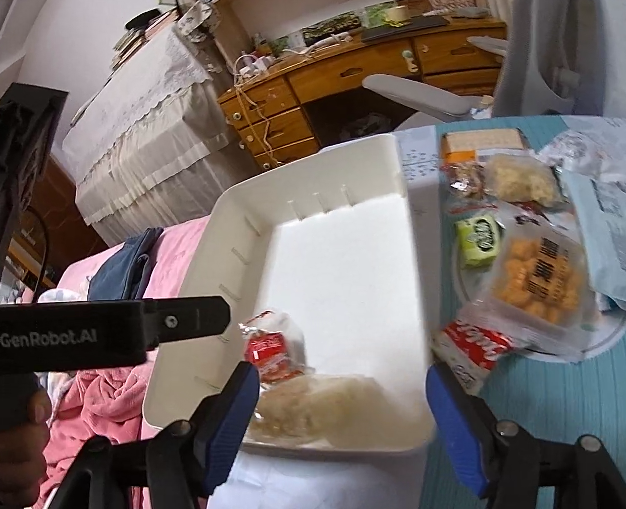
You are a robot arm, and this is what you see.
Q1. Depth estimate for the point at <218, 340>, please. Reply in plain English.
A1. The distance between the lens and the point at <218, 340> is 33.4 centimeters.

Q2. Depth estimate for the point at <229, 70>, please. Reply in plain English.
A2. The distance between the lens and the point at <229, 70> is 129.7 centimeters.

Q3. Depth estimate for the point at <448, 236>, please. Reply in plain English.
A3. The distance between the lens and the point at <448, 236> is 30.5 centimeters.

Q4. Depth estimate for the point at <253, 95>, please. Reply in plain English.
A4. The distance between the lens and the point at <253, 95> is 113.4 centimeters.

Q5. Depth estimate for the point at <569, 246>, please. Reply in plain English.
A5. The distance between the lens and the point at <569, 246> is 19.0 centimeters.

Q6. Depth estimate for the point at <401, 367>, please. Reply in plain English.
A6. The distance between the lens and the point at <401, 367> is 23.8 centimeters.

